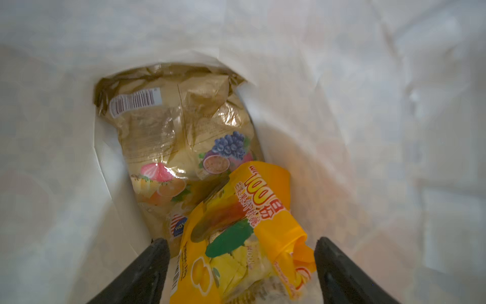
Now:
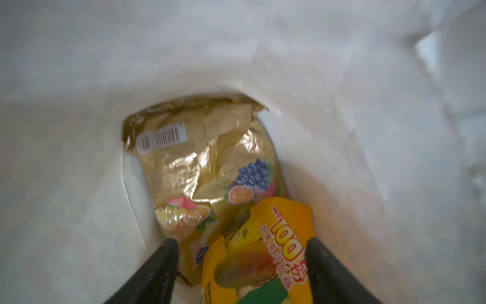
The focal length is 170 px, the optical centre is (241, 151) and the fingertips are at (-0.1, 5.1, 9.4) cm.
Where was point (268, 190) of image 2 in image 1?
[244, 159]
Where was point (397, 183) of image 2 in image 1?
[357, 125]
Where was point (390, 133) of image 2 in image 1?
[348, 76]
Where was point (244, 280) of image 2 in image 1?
[214, 228]
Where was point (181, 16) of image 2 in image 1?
out of view
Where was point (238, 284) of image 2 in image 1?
[208, 234]
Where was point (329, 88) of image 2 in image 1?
[296, 40]
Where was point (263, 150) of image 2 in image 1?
[239, 123]
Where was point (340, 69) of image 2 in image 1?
[304, 16]
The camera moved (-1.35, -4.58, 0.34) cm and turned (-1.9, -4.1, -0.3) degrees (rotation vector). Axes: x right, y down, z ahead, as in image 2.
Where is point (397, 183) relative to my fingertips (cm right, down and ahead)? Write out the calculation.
Match in image 1: (357, 125)
Lens distortion: small
Corrected for the turn = (357, 125) rotated by (1.9, 4.1, 0.3) degrees = (377, 118)
Shift in y = 118 - 183 = -65 px
Pixels from centre = 118 - 151 = -33 px
Depth = (focal length * move down - pixels from centre * move ahead) / shift = (170 * (-4.58) - (-33) * 0.34) / (-65) = (-778.6 - (-11.22)) / (-65) = -767.38 / (-65) = 11.8 cm
Right of the camera: about 10.9 cm
Down from the camera: about 2.0 cm
Offset = (right, down, depth) - fingertips = (10.9, 2.0, 11.8) - (-0.1, 5.1, 9.4) = (11.0, -3.1, 2.4) cm
Between the fingers? no
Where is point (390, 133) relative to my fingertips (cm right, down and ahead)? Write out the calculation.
Match in image 1: (348, 76)
Lens distortion: small
Corrected for the turn = (348, 76) rotated by (1.9, 4.1, 0.3) degrees = (368, 66)
Shift in y = 66 - 133 = -67 px
Pixels from centre = 66 - 151 = -85 px
Depth = (focal length * move down - pixels from centre * move ahead) / shift = (170 * (-4.58) - (-85) * 0.34) / (-67) = (-778.6 - (-28.9)) / (-67) = -749.7 / (-67) = 11.2 cm
Right of the camera = (x - centre x) * depth / focal length = (390 - 241) * 11.2 / 170 = 9.8 cm
Down from the camera = (y - centre y) * depth / focal length = (133 - 151) * 11.2 / 170 = -1.2 cm
Offset = (right, down, depth) - fingertips = (9.8, -1.2, 11.2) - (-0.1, 5.1, 9.4) = (9.9, -6.3, 1.8) cm
Between the fingers? no
